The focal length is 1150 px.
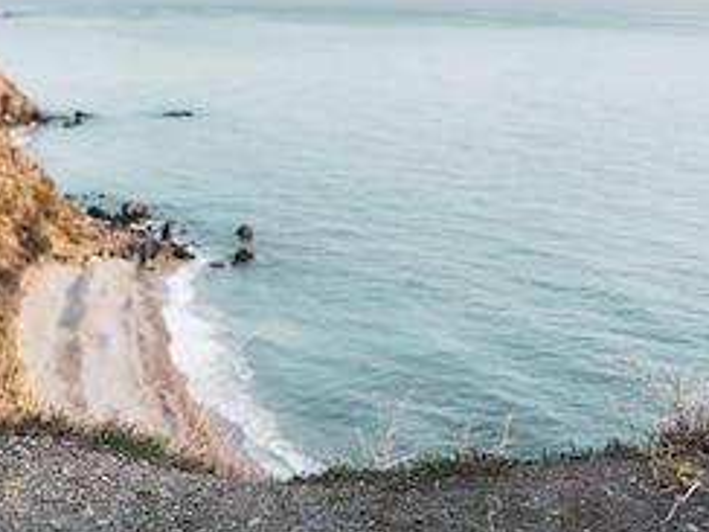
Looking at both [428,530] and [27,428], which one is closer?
[428,530]

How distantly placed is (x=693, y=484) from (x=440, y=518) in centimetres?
132

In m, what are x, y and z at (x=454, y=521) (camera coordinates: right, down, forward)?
(0.51, 1.28, 5.79)

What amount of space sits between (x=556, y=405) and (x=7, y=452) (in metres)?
20.9

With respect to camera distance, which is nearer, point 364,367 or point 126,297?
point 364,367

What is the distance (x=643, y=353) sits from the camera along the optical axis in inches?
1189

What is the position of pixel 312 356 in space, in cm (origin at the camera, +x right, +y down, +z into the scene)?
(-115, 259, 3355)

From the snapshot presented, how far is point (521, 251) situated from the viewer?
43.0 m

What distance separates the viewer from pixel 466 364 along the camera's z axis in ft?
100

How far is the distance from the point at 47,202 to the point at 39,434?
43.4m

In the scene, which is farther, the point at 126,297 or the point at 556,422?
the point at 126,297

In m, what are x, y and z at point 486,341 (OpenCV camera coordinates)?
(3.80, 2.15, 32.53)

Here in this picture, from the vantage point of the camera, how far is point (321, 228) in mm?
50239

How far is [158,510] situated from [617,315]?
28976 millimetres

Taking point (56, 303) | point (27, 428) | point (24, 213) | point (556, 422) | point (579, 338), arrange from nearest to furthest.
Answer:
point (27, 428) → point (556, 422) → point (579, 338) → point (56, 303) → point (24, 213)

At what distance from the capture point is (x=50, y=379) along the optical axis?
3160cm

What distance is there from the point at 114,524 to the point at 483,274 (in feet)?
114

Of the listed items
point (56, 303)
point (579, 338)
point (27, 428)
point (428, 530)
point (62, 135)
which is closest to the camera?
point (428, 530)

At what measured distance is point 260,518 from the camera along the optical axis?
6037 millimetres

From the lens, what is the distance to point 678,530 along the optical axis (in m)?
5.42

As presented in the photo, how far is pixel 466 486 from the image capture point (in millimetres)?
6273

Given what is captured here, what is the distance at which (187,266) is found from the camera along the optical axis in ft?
151

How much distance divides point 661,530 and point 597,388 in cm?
2303
